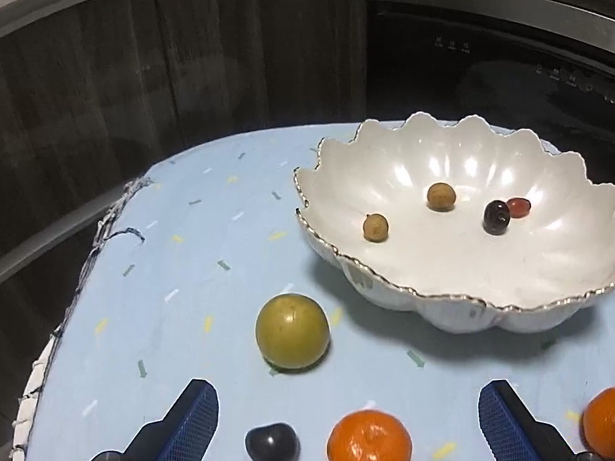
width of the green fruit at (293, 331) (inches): 1.9
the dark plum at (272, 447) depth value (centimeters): 18.9
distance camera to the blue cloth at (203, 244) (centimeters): 34.2
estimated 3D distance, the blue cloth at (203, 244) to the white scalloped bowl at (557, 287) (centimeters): 31.5
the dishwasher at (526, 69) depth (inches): 19.0
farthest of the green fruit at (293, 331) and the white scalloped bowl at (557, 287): white scalloped bowl
